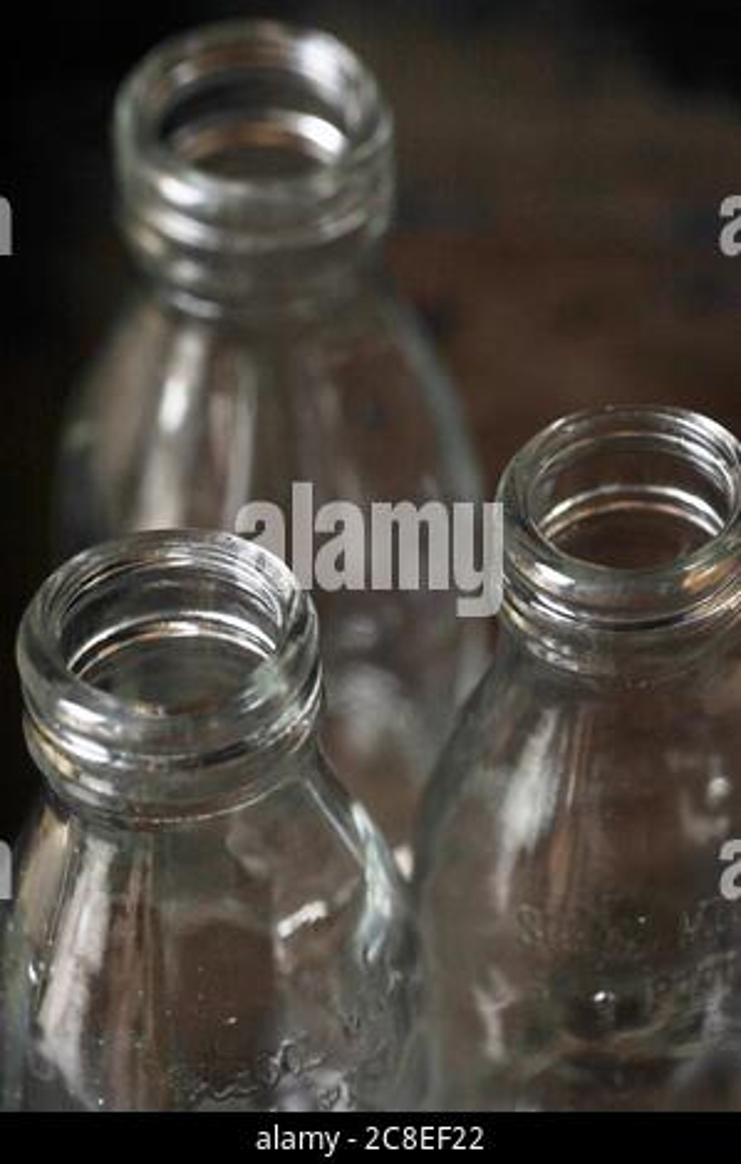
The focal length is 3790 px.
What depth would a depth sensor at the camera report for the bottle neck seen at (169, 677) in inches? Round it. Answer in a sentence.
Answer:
In this image, the depth of the bottle neck seen at (169, 677) is roughly 20 in.
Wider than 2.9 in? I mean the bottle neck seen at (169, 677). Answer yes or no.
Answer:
no
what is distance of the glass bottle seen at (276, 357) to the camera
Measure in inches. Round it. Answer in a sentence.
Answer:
In camera coordinates, the glass bottle seen at (276, 357) has a depth of 24 in.
